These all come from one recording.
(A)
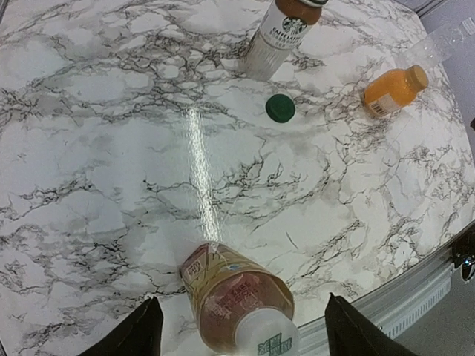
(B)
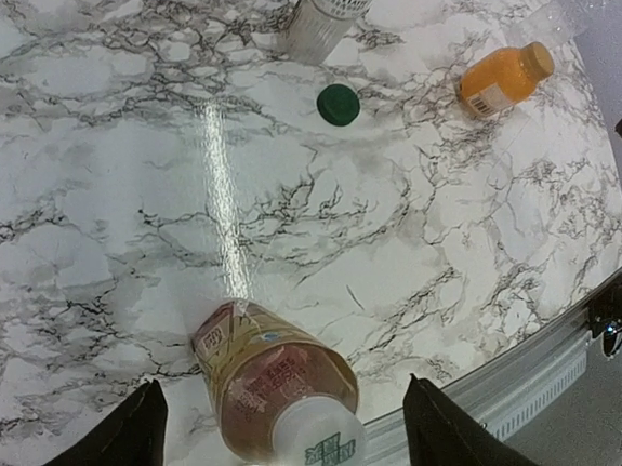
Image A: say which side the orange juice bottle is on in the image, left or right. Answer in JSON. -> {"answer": "right"}
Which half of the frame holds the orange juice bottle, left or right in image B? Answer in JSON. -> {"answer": "right"}
